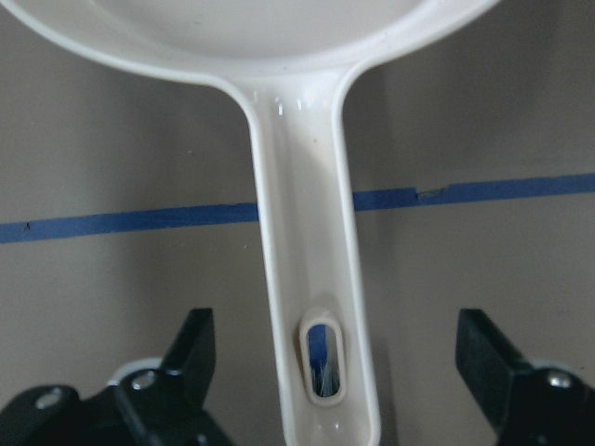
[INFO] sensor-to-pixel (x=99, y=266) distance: 22cm
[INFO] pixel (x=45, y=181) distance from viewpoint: 21cm
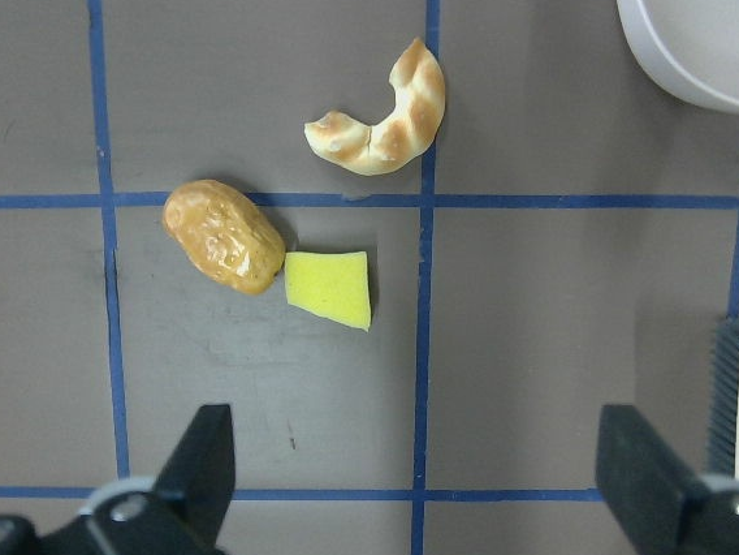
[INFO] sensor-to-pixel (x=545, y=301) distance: 46cm
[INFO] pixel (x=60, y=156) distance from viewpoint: 44cm
